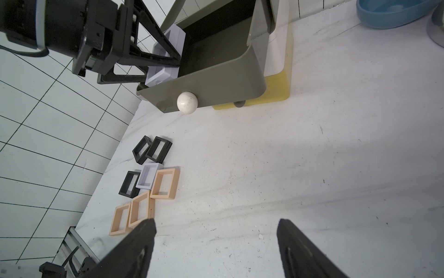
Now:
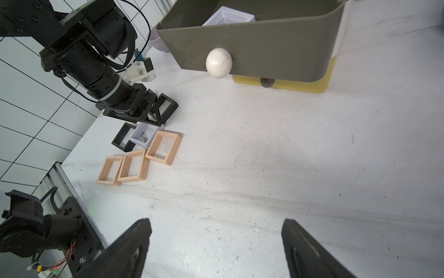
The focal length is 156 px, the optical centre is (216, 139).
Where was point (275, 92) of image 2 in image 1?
[250, 108]
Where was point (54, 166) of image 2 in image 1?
[69, 231]
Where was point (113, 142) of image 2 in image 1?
[120, 192]
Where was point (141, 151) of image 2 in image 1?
[146, 193]
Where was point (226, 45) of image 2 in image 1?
[189, 88]
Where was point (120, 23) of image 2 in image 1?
moved
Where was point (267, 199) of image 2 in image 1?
[263, 204]
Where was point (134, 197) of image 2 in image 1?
hidden
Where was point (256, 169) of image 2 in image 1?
[248, 179]
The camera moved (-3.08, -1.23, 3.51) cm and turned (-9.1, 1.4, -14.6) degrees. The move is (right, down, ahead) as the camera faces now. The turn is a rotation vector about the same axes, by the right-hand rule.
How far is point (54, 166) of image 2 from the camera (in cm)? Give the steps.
Match in image 1: (69, 231)
Lens distortion: small, but non-square pixels can throw off triangulation
Depth ≈ 52.7 cm
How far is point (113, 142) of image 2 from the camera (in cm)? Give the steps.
Match in image 1: (120, 192)
Lens distortion: small
Corrected for the turn = (120, 192) rotated by (9.1, -1.4, 14.6) degrees = (110, 141)
Parallax in x = 110 − 113 = -3 px, too small to triangulate
Depth ≈ 44.0 cm
